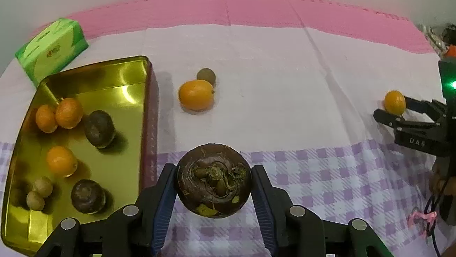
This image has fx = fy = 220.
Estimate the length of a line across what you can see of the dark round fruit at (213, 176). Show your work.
True size ≈ 3.9 cm
Opposite edges: (212, 218), (215, 143)
Size in pixels = sqrt((215 - 212)^2 + (218 - 143)^2) = 75 px
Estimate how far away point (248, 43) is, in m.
0.331
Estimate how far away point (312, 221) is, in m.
0.067
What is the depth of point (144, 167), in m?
0.186
